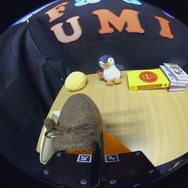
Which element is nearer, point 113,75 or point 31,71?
point 113,75

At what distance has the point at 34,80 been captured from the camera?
2.730 feet

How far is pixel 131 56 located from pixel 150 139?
0.72 m

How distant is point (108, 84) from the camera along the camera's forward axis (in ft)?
1.94

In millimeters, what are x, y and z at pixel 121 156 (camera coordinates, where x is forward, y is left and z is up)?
(56, -26, -68)

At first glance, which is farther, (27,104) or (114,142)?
(27,104)

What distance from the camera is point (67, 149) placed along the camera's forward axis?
82mm

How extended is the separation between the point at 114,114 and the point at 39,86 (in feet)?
3.09

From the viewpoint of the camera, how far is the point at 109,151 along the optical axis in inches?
2.98

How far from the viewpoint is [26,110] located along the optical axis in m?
0.68

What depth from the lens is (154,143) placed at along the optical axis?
0.784 ft

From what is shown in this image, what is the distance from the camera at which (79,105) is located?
0.500 feet

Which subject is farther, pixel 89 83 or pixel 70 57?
pixel 70 57

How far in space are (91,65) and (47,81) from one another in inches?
23.11

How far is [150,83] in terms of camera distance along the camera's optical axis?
0.43 meters

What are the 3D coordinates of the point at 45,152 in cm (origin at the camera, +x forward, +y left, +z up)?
(21.2, 19.7, -25.7)

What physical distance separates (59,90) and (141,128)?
1.07m
